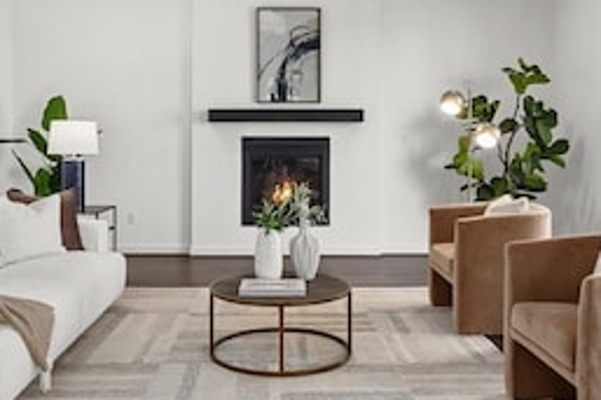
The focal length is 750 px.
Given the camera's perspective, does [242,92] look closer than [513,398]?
No

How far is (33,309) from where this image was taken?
322cm

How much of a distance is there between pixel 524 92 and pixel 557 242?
13.7ft

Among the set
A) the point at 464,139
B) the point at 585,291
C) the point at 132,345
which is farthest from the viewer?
the point at 464,139

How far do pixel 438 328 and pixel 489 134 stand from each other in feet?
7.77

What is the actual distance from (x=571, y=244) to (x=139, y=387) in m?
2.01

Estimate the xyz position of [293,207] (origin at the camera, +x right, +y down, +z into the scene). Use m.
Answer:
(-0.04, 0.03, 4.06)

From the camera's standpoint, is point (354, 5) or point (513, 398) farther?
point (354, 5)

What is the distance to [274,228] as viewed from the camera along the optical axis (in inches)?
154

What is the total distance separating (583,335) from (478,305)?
1.80 metres

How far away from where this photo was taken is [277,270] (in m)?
3.88

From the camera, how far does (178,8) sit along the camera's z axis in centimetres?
721

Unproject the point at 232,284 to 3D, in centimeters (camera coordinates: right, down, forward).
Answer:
(-35, 42, 385)

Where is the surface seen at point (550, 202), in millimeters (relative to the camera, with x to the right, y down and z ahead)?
(2423, 6, 7371)

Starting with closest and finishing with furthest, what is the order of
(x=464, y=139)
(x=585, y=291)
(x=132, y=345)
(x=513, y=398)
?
(x=585, y=291) → (x=513, y=398) → (x=132, y=345) → (x=464, y=139)

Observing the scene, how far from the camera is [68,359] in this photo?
3840 mm

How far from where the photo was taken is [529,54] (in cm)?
739

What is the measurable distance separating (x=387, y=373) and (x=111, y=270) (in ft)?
5.97

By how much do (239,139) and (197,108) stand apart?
0.50 meters

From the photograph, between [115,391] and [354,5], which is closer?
[115,391]

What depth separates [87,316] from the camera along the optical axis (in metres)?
3.99

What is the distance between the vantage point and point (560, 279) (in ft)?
10.9

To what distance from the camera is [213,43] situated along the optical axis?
712 cm
